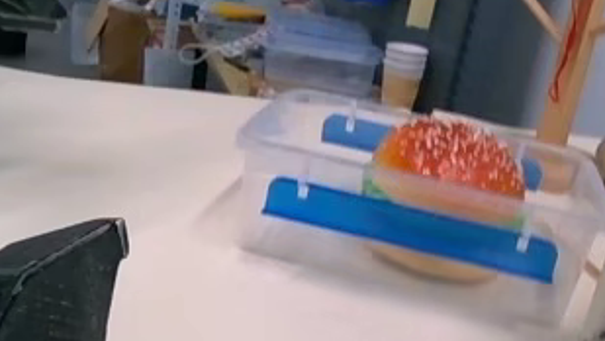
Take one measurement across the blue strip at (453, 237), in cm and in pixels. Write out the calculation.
True span ≈ 15.9 cm
Endpoints: (269, 192), (554, 263)
Span in pixels = √((554 − 269)² + (263 − 192)²) = 294 px
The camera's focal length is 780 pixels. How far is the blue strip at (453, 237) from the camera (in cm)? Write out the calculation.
Distance = focal length × true span / span in pixels = 780 × 15.9 / 294 = 42.2 cm
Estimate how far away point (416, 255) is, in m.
0.428
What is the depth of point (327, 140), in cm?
53.0
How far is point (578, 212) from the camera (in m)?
0.404
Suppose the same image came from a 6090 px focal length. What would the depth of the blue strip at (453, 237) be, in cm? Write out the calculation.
Distance = focal length × true span / span in pixels = 6090 × 15.9 / 294 = 329.4 cm
